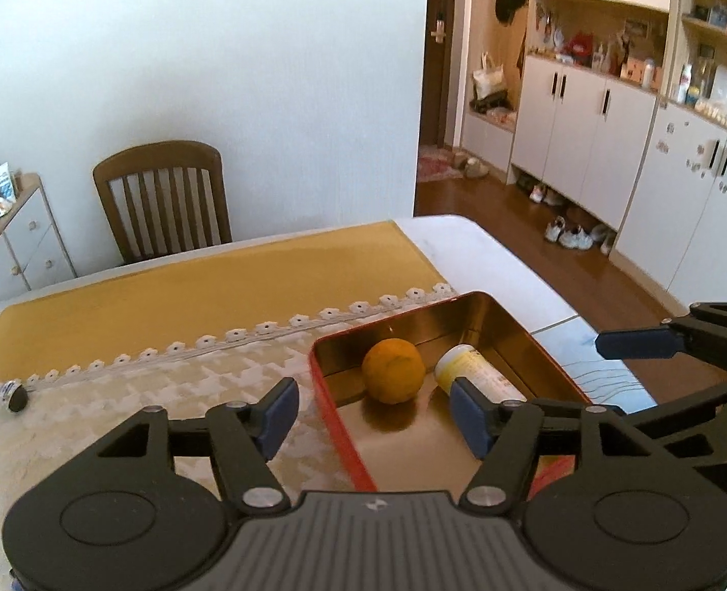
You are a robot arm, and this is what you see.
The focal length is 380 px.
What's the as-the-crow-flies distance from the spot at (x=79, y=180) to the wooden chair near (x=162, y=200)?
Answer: ~301mm
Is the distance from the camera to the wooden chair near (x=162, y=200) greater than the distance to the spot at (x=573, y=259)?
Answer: no
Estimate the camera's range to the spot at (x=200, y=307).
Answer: ~421mm
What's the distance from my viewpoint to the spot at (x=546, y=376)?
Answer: ~295mm
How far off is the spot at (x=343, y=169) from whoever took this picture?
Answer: ~1229mm
